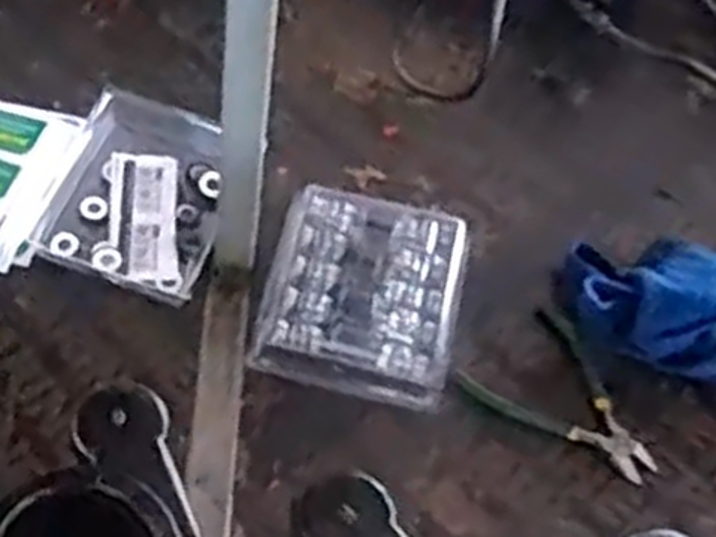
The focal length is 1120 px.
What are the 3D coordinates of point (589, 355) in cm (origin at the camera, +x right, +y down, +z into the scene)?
(17.0, 6.8, 89.7)

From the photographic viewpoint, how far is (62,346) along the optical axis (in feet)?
2.742

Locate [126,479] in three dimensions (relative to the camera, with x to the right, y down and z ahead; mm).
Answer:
(-126, 115, 593)

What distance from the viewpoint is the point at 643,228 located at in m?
0.988

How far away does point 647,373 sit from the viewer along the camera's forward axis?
3.004 feet

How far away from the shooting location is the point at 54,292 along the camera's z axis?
86.3cm

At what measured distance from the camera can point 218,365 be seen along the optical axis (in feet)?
2.779

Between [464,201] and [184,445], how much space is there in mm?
334

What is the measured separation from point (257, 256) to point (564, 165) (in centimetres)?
28.4

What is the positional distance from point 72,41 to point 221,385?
39.2 cm

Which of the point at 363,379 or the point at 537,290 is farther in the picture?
the point at 537,290

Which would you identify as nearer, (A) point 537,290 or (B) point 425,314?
(B) point 425,314

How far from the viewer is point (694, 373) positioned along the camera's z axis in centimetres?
89.9

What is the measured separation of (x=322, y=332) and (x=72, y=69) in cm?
36.7

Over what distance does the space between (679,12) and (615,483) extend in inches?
18.62

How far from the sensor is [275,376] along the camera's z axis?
2.798 ft

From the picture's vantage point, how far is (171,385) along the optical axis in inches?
32.86

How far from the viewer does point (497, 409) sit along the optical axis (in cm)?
86.6

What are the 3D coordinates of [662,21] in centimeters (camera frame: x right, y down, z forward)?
(26.7, -22.0, 111.7)

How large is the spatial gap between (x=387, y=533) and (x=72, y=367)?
0.324 meters
